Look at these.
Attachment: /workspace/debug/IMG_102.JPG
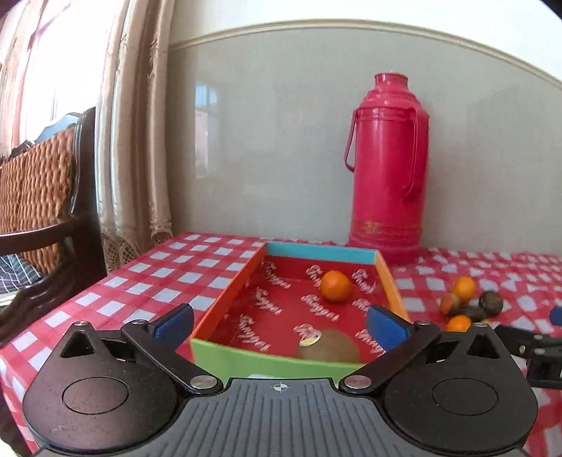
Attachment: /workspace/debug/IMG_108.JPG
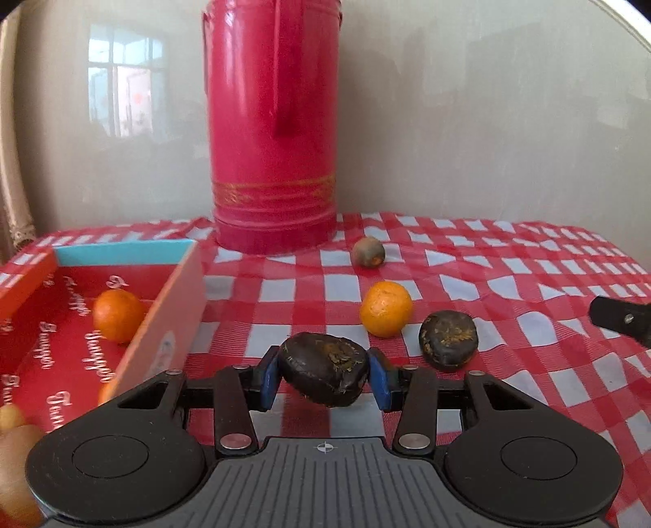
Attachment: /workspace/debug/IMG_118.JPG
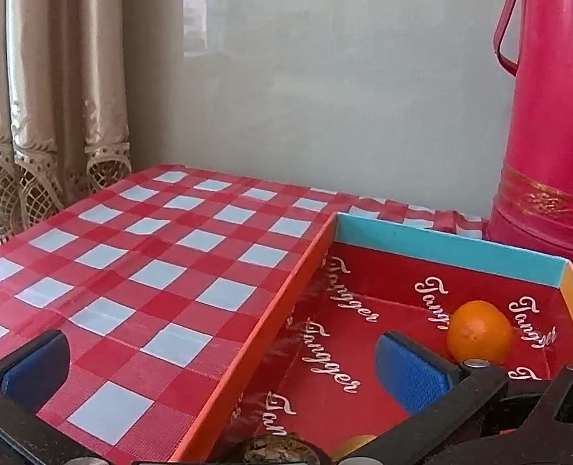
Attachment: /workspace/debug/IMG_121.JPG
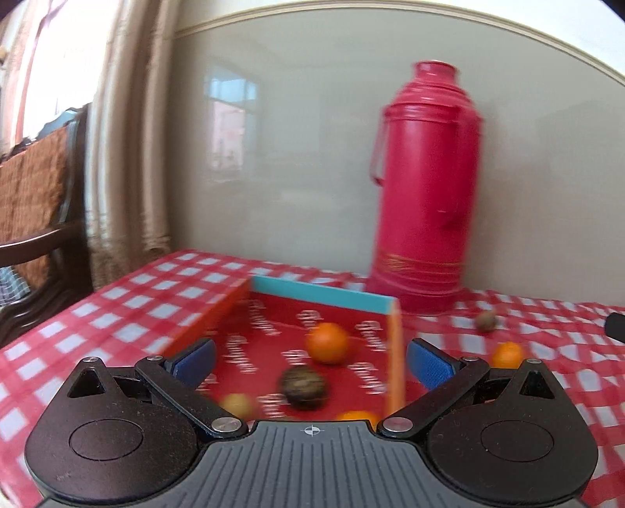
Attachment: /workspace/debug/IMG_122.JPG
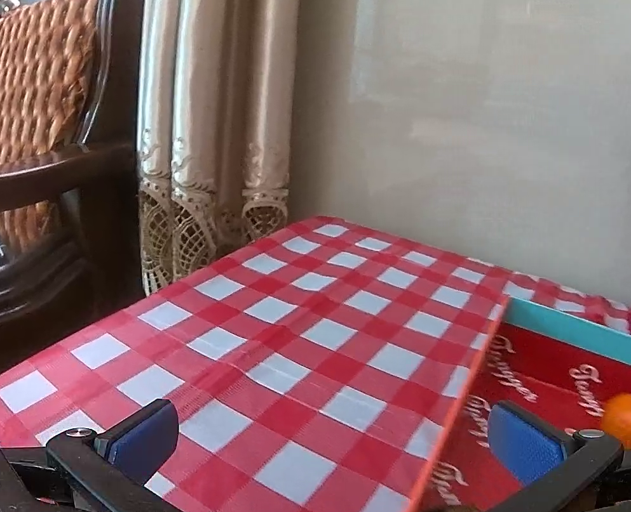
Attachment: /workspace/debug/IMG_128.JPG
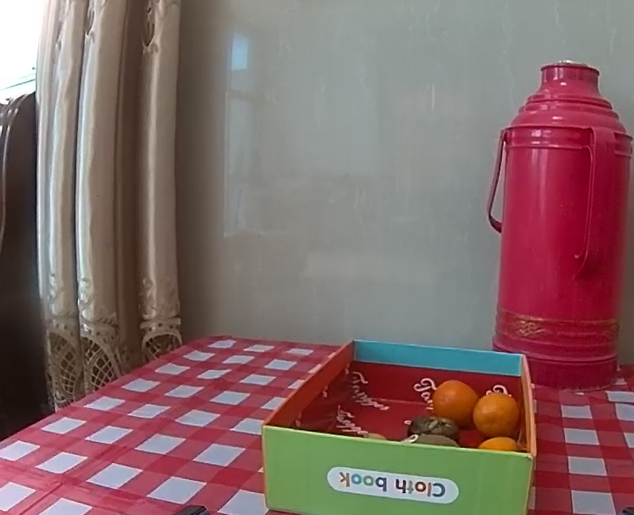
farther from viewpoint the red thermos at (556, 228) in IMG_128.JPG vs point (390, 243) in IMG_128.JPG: point (390, 243) in IMG_128.JPG
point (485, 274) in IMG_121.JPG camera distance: 19.2 inches
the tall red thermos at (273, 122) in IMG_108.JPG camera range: 9.5 inches
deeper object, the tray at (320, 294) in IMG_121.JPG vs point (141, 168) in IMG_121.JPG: point (141, 168) in IMG_121.JPG
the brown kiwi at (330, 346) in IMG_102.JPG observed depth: 7.6 inches
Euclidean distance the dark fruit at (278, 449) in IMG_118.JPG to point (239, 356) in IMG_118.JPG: 1.6 inches
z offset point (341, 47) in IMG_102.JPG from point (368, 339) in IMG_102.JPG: 8.7 inches
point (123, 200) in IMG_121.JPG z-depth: 20.5 inches
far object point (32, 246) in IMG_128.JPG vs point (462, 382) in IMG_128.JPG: point (32, 246) in IMG_128.JPG
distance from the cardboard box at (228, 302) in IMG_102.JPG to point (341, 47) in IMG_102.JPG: 23.7 inches
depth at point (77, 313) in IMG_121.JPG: 12.0 inches
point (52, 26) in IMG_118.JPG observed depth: 18.9 inches
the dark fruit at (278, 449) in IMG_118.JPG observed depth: 6.5 inches
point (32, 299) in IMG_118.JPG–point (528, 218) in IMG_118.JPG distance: 15.7 inches
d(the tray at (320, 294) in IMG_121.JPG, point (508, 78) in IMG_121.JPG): 20.6 inches
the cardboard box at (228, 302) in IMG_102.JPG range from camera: 9.9 inches
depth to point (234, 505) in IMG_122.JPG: 8.1 inches
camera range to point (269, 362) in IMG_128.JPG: 28.1 inches
